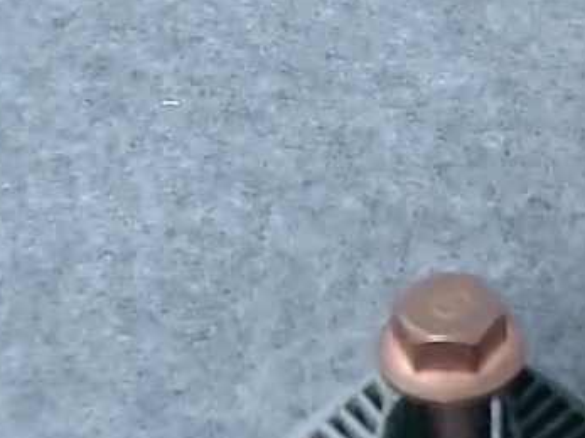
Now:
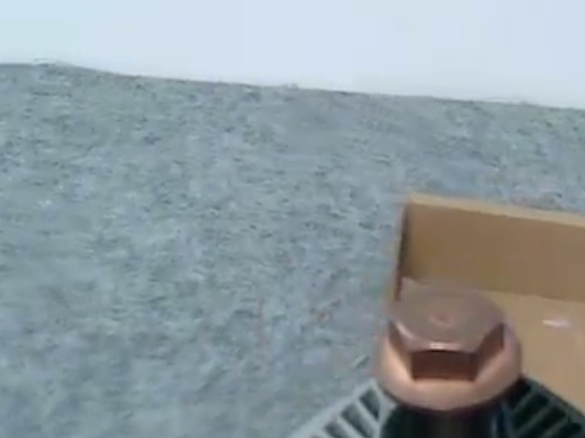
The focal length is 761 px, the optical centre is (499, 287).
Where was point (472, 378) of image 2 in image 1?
moved
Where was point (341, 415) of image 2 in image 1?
on the gripper
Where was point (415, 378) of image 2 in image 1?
moved
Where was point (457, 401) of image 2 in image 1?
moved
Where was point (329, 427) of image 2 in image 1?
on the gripper
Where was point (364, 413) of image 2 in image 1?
on the gripper
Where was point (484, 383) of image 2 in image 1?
moved
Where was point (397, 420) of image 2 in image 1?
on the gripper
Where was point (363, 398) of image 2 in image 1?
on the gripper
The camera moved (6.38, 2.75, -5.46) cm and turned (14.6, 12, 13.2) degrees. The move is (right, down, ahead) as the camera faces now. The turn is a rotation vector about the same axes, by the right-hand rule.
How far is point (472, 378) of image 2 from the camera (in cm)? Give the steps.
Match in image 1: it moved, so can't triangulate
Estimated depth ≈ 11.2 cm
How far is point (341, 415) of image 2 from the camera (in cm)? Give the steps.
Match in image 1: it moves with the camera, so can't triangulate
Estimated depth ≈ 11.1 cm
